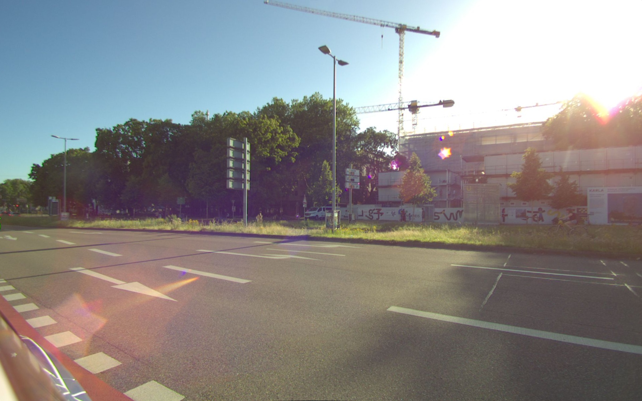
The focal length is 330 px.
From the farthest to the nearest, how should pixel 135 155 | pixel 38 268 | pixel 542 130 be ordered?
1. pixel 135 155
2. pixel 542 130
3. pixel 38 268

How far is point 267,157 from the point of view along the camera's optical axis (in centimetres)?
4612

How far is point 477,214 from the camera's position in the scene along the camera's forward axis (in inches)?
1370

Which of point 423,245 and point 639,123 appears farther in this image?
point 639,123

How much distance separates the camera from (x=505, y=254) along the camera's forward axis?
9.59m

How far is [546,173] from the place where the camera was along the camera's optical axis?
24.1 meters

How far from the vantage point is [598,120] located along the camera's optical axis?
45.9 m

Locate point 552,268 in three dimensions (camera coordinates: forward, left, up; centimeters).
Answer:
(747, -529, -151)

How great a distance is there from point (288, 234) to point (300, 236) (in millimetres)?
1306

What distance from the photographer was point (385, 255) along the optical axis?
9.85 m

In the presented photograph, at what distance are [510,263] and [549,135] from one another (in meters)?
70.0

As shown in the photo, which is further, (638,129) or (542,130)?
(542,130)

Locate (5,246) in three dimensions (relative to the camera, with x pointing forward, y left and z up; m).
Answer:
(14.11, 13.13, -1.93)

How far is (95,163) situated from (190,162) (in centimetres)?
1939

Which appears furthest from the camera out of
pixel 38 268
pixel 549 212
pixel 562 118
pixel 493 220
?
pixel 562 118

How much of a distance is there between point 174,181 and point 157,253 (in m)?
52.4

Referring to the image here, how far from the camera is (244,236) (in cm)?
1628

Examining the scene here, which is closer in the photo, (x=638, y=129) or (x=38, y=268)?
(x=38, y=268)

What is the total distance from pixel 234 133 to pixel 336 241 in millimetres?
40758

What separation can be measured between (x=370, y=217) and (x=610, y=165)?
2936cm

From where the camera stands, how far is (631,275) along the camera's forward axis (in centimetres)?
661

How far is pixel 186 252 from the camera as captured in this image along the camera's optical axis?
37.0 feet

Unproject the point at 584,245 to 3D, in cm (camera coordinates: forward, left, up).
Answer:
(942, -759, -126)
